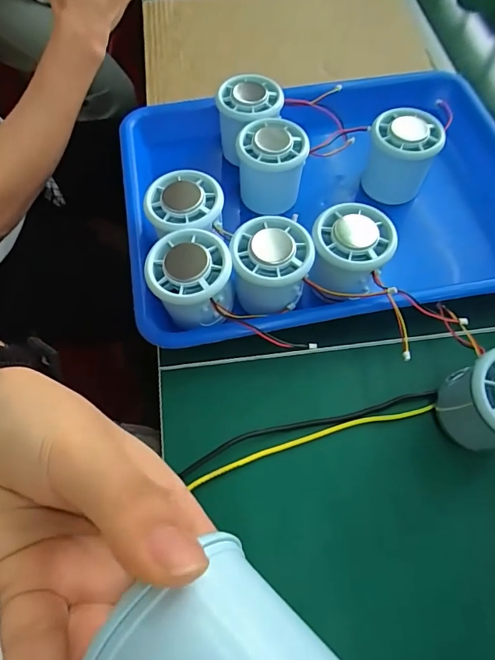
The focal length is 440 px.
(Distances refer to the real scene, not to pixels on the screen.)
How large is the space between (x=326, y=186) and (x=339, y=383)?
8.24 inches

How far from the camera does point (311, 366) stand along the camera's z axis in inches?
12.76

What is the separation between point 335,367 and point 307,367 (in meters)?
0.02

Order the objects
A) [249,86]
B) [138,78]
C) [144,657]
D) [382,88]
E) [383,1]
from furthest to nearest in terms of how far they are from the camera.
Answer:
[138,78] → [383,1] → [382,88] → [249,86] → [144,657]

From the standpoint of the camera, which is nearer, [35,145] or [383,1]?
[35,145]

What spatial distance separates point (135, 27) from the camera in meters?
0.81

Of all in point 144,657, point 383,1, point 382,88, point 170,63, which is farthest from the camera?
point 383,1

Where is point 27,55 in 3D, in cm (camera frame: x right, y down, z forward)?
(-45.3, -56.5, 89.6)

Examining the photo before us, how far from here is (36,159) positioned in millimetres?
382

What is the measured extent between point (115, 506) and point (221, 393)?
0.695 ft

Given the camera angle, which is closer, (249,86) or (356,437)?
(356,437)

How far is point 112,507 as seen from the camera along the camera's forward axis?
11.3 centimetres

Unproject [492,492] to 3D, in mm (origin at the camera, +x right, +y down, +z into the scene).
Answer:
(160, 106, 284)

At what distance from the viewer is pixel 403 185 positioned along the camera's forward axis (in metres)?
0.38

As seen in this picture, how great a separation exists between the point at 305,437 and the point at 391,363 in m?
0.09

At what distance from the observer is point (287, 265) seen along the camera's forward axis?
0.945ft

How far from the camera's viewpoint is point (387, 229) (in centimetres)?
29.9

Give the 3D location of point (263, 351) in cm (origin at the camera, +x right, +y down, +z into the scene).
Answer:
(1.2, 1.6, 32.0)

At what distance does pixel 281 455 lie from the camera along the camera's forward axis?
0.29 meters

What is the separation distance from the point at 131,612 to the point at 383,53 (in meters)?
0.74

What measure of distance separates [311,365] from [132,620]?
9.24 inches

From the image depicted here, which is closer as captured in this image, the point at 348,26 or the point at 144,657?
the point at 144,657

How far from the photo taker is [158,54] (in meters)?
0.47
